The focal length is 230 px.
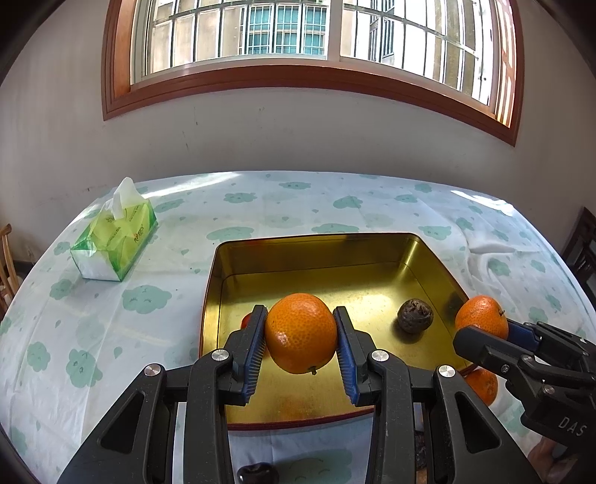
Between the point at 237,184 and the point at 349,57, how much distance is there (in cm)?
54.5

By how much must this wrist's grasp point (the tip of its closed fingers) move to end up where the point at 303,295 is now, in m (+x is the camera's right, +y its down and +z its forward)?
(0.003, -0.013, -0.018)

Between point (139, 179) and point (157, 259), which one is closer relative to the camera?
point (157, 259)

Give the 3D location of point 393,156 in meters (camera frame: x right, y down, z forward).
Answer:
(0.289, -0.294, 0.620)

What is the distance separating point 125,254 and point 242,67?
0.54m

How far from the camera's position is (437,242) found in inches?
13.29

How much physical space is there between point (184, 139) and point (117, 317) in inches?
22.41

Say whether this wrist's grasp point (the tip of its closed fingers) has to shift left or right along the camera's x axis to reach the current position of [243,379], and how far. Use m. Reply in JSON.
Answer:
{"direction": "left", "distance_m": 0.019}

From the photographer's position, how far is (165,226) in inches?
13.32

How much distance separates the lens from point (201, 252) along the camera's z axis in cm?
29.0

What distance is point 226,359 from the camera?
7.6 centimetres

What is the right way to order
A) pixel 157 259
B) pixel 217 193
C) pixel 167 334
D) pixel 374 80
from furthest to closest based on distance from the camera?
pixel 374 80
pixel 217 193
pixel 157 259
pixel 167 334

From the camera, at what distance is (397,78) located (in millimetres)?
536

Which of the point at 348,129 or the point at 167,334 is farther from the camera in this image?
the point at 348,129

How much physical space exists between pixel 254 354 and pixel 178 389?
34mm

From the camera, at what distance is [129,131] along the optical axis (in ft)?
1.69

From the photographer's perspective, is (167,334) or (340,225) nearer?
(167,334)

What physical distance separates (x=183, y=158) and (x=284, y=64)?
40.2 cm

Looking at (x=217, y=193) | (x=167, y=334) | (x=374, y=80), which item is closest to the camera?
(x=167, y=334)

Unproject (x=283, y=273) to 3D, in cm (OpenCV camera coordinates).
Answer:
(-1.8, 2.5, 26.4)

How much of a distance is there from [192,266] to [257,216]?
14.2cm

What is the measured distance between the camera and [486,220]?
42.8cm

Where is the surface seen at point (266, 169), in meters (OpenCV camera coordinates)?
(-0.095, -0.245, 0.642)

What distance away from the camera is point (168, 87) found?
1.476ft

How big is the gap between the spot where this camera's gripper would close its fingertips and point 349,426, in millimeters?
107

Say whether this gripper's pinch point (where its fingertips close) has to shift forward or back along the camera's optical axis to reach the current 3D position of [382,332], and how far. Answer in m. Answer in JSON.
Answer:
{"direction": "forward", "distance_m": 0.078}

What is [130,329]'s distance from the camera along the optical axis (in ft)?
0.61
